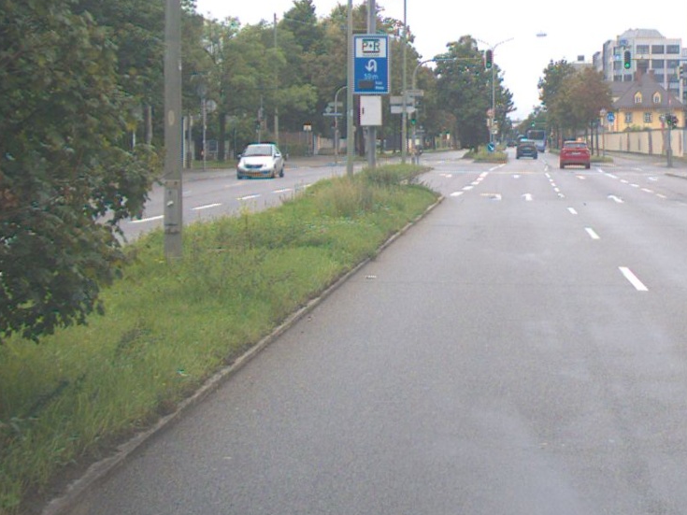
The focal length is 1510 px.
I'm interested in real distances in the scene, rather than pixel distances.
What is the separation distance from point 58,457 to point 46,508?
0.50m

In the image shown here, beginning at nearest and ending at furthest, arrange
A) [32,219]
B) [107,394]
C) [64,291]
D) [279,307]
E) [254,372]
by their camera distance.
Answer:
1. [32,219]
2. [64,291]
3. [107,394]
4. [254,372]
5. [279,307]

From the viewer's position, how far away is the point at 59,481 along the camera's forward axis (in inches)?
256

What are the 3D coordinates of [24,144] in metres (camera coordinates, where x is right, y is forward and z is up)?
(-1.32, 6.48, 0.46)

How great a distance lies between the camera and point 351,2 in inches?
1735

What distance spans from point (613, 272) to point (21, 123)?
507 inches

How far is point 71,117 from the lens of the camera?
6252mm

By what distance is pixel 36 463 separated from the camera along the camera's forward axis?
6.33 metres

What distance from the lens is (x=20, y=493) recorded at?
597 centimetres

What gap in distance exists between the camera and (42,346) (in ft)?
28.2

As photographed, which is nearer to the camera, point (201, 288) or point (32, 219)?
point (32, 219)

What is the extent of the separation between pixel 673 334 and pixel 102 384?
581 cm

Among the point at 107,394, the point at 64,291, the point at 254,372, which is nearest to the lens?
the point at 64,291

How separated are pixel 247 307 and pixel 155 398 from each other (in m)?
3.90

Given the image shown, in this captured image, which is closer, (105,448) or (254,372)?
(105,448)

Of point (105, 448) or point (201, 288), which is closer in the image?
point (105, 448)

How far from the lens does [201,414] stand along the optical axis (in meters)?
8.54

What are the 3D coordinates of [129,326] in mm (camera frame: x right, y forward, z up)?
(-1377, 10097, -416)

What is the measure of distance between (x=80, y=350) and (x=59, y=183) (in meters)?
1.79

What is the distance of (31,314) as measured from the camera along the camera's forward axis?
24.0 feet

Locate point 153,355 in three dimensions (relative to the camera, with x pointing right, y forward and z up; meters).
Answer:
(-1.04, 8.60, -0.51)

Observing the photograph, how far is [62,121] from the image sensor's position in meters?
6.20

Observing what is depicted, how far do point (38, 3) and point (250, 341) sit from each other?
523cm
